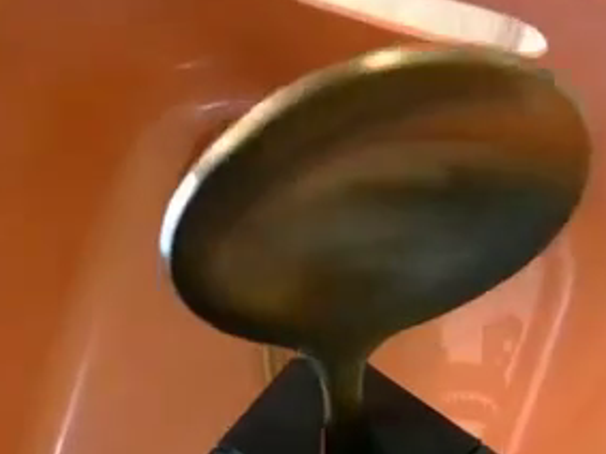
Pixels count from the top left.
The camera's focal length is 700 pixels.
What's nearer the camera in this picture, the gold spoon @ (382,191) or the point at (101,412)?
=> Going with the gold spoon @ (382,191).
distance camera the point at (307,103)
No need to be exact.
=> I'd estimate 7 centimetres.
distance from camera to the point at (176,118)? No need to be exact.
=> It's about 16 centimetres away.
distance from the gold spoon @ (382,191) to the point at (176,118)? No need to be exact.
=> Just about 9 centimetres.
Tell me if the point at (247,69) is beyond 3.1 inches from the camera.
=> Yep.
